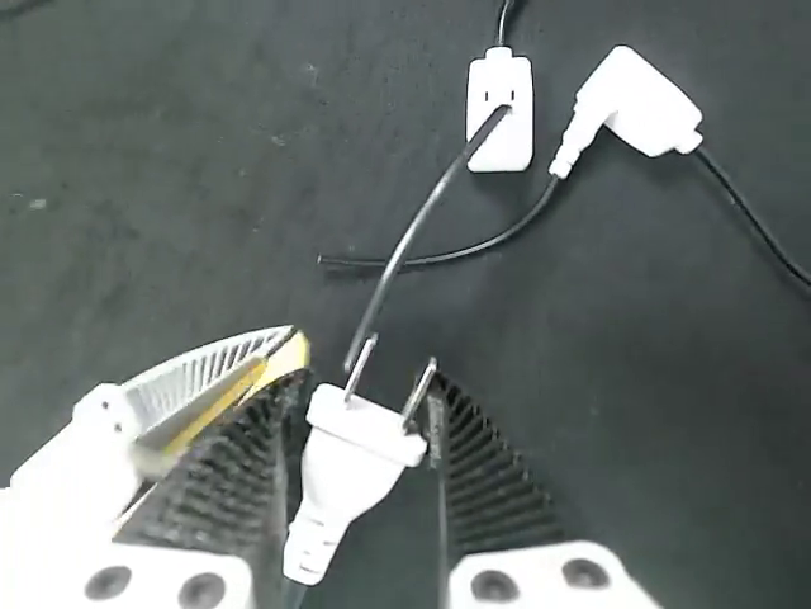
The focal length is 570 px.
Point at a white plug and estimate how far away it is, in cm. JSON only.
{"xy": [499, 79], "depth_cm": 25.1}
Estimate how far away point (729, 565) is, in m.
0.268
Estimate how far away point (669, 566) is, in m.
0.271
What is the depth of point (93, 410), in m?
0.191
